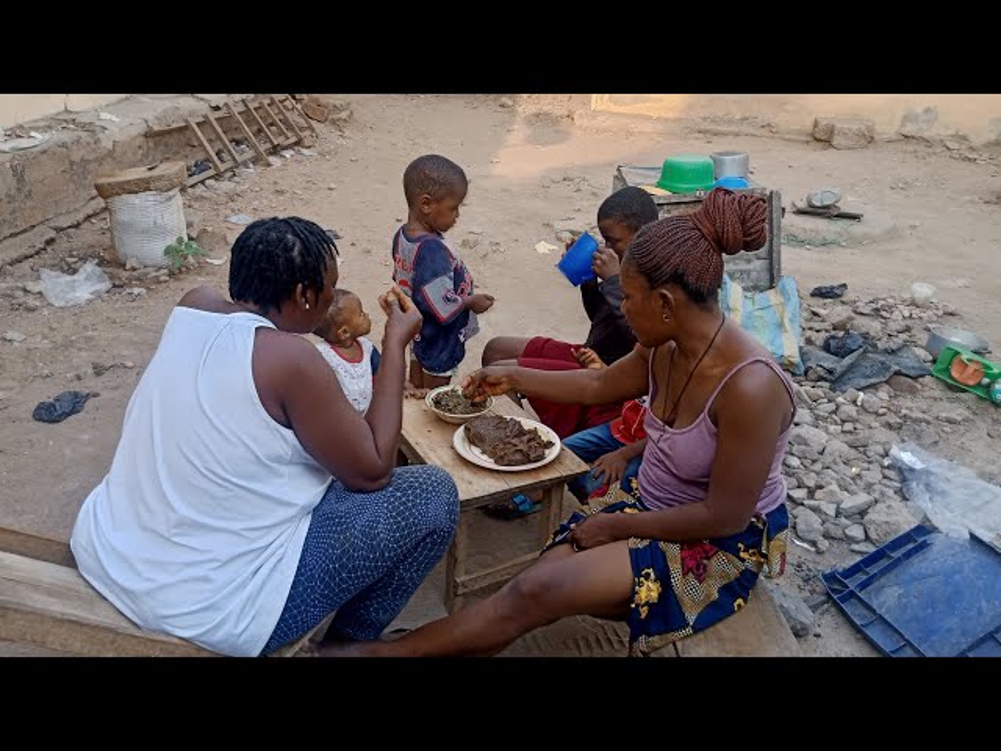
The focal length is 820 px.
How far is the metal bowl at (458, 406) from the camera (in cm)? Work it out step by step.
Endpoints: (427, 393), (484, 414)
Real span ≈ 24.8 cm
Span in the image = √((484 − 427)² + (414 − 393)²) = 61 px
Depth = focal length × real span ÷ span in the image = 820 × 24.8 ÷ 61 = 333.4 cm
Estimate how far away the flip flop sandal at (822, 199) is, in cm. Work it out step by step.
Endpoints: (806, 197), (842, 197)
Real span ≈ 35.7 cm
Span in the image = 842 − 806 = 36 px
Depth = focal length × real span ÷ span in the image = 820 × 35.7 ÷ 36 = 813.2 cm
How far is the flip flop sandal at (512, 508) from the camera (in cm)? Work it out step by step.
Endpoints: (489, 516), (540, 498)
Real span ≈ 24.7 cm
Span in the image = √((540 − 489)² + (516 − 498)²) = 54 px
Depth = focal length × real span ÷ span in the image = 820 × 24.7 ÷ 54 = 375.1 cm
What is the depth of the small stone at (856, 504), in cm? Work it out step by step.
Endpoints: (837, 510), (875, 500)
Real span ≈ 17.8 cm
Span in the image = √((875 − 837)² + (510 − 500)²) = 39 px
Depth = focal length × real span ÷ span in the image = 820 × 17.8 ÷ 39 = 374.3 cm
